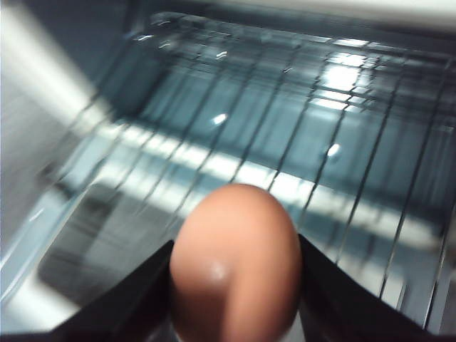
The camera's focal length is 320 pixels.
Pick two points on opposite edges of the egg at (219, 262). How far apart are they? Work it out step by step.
Real size ≈ 3.9 cm
Endpoints: (170, 262), (301, 262)
Size in pixels = 301 - 170 = 131 px
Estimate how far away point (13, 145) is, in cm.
33.5
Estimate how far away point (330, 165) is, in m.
0.235
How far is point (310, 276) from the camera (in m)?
0.092
